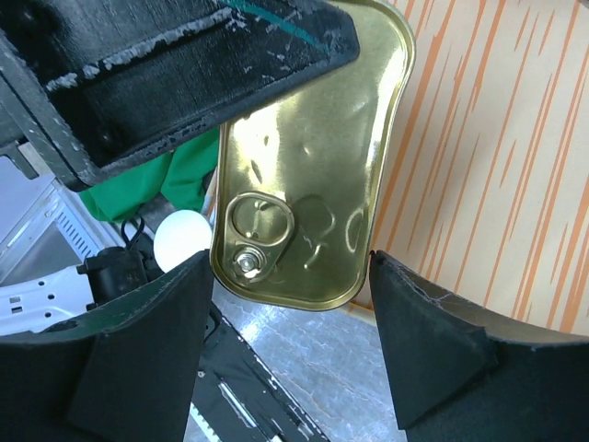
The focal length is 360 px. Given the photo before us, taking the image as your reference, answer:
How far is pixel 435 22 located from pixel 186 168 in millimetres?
412

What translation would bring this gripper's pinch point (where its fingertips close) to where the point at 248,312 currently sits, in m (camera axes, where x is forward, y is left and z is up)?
(0.350, 0.061, -0.109)

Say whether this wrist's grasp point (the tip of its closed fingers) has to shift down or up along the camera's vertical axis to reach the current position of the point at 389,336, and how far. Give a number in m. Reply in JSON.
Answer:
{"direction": "down", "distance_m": 0.021}

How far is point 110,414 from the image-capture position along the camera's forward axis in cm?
7.0

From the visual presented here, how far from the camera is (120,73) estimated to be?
0.090 meters

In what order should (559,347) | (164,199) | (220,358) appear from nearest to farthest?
(559,347)
(220,358)
(164,199)

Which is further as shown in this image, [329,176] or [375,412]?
[375,412]

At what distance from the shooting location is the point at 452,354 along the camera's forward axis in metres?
0.072

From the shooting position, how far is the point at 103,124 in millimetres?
92

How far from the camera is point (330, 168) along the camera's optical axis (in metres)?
0.118

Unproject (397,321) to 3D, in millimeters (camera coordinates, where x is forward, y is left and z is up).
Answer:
(108, -31, -30)

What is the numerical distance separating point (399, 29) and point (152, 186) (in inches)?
19.11

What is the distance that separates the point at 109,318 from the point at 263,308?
16.76 inches

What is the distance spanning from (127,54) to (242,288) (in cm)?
8.2

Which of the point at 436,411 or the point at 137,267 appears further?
the point at 137,267

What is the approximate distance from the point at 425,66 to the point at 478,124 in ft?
0.127

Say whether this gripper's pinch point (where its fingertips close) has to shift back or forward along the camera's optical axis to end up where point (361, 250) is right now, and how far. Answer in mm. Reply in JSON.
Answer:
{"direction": "back", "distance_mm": 24}

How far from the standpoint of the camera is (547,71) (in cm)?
16.6

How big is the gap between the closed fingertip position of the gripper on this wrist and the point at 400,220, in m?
0.058

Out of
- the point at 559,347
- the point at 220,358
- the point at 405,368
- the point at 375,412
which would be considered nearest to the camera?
the point at 559,347

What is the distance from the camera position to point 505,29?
0.172m

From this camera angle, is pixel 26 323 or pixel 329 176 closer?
pixel 329 176

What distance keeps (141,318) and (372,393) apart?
1.390ft

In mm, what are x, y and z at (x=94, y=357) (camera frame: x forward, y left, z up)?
(61, 34, -23)

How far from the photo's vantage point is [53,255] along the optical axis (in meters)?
0.618

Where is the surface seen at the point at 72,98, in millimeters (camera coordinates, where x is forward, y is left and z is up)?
(84, 53, 29)

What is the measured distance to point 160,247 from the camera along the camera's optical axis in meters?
0.188
